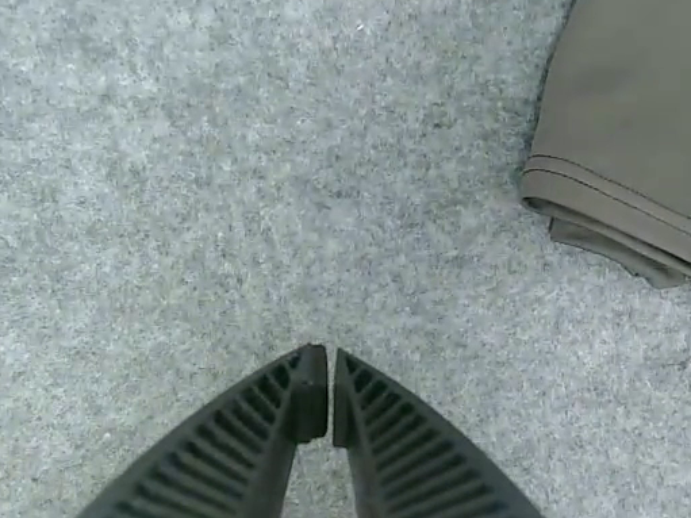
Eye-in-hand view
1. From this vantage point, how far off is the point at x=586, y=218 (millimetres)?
253
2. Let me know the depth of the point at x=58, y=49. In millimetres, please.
258
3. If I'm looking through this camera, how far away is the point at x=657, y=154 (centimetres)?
26.1
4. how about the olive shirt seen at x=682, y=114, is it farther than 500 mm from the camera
No
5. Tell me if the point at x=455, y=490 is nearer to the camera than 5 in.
Yes
